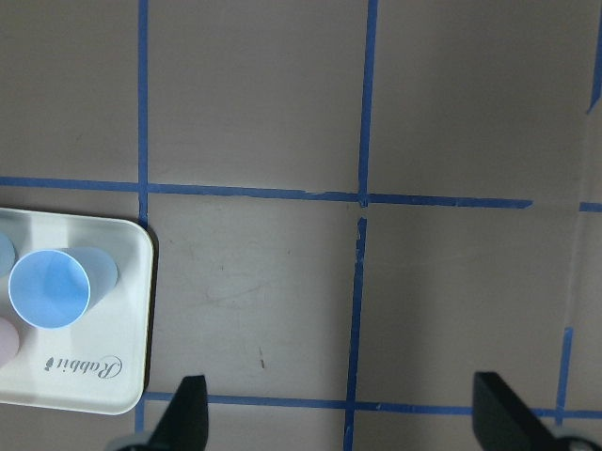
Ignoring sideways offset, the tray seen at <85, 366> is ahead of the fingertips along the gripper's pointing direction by 32 cm.
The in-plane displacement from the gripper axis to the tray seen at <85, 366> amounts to 26 cm to the left and 14 cm down.
